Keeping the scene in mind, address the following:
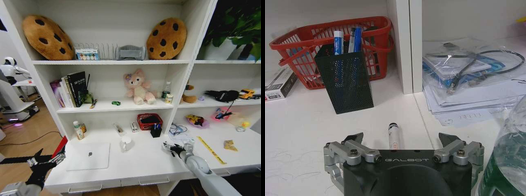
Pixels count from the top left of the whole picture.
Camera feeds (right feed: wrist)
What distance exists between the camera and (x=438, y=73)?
30.2 cm

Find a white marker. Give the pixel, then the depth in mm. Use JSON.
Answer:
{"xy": [394, 136], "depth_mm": 220}

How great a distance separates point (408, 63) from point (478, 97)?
135mm

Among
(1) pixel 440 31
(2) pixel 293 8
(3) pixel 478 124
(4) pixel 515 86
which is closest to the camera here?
(3) pixel 478 124

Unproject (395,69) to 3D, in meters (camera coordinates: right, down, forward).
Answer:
(0.004, -0.079, 0.419)

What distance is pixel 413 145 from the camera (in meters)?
0.22

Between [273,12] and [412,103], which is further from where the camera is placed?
[273,12]

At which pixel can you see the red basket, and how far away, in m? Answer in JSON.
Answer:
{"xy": [298, 45], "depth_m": 0.293}

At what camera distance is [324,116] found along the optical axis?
296 millimetres

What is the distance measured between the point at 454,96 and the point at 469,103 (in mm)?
25

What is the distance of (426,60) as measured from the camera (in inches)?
13.19

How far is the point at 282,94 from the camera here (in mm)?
357

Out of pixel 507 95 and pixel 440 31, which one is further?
pixel 440 31

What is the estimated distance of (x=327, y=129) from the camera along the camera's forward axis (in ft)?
0.88

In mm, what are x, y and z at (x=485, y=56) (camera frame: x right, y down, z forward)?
(209, -98, 362)

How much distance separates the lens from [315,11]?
0.42 meters

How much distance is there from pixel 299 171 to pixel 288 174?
15 mm

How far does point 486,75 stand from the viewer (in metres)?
0.31

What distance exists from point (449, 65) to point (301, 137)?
286 mm
